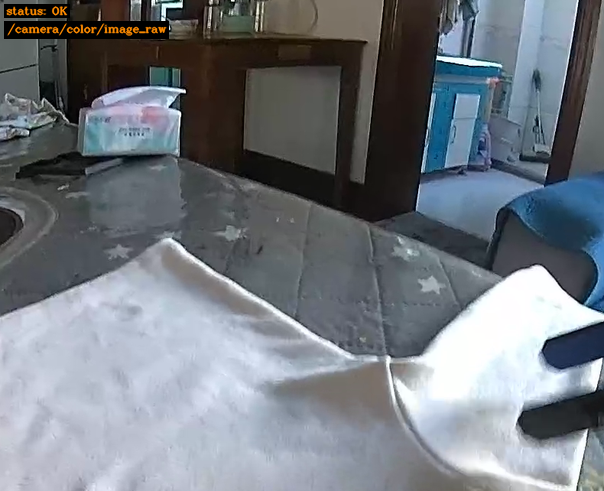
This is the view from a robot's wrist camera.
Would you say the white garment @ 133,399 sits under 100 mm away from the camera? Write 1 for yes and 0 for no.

0

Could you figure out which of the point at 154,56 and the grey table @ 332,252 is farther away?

The point at 154,56.

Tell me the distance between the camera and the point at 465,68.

Roughly 2834 mm.

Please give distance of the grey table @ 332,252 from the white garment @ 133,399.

Roughly 216 mm.

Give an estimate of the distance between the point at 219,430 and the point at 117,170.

Roughly 471 mm.

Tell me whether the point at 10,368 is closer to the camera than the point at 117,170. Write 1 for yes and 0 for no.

1

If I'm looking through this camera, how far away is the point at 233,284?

Roughly 350 mm.

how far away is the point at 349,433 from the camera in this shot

Roughly 233 mm.

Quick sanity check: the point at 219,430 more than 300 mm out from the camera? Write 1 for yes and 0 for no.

0

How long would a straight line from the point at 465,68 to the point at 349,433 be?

Roughly 2919 mm.

